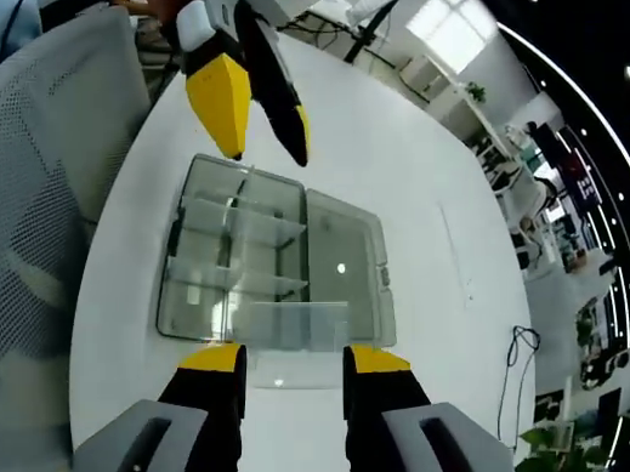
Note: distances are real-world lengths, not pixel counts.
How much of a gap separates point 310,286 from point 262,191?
109 millimetres

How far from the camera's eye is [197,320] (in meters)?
0.19

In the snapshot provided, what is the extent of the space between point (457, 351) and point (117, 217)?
19.85 inches

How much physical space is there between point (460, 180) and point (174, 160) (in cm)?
77.8

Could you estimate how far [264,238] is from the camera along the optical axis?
246mm

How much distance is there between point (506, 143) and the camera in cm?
292.9

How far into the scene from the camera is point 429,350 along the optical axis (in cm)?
32.2

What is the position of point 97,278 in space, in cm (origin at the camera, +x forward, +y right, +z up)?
(15.9, -18.3, -3.7)

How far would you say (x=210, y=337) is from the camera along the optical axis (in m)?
0.19

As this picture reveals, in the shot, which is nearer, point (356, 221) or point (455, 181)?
point (356, 221)

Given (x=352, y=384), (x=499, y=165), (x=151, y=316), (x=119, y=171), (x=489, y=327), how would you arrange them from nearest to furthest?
(x=352, y=384)
(x=151, y=316)
(x=119, y=171)
(x=489, y=327)
(x=499, y=165)

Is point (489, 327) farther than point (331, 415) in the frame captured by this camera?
Yes

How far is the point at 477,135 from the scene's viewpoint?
10.693 feet

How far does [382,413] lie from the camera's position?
0.192ft

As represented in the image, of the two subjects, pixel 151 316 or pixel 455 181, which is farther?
pixel 455 181

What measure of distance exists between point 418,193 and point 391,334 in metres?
0.33

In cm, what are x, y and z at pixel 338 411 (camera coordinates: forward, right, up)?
(21.9, 2.7, -18.0)

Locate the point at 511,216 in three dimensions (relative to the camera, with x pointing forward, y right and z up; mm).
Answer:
(1607, 1575, 147)

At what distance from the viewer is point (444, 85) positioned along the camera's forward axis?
364.7 cm

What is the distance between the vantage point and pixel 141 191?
21.2 cm

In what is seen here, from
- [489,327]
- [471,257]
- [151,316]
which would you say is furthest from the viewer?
[471,257]

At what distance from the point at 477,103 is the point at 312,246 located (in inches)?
177.21

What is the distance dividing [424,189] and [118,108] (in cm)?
55.6
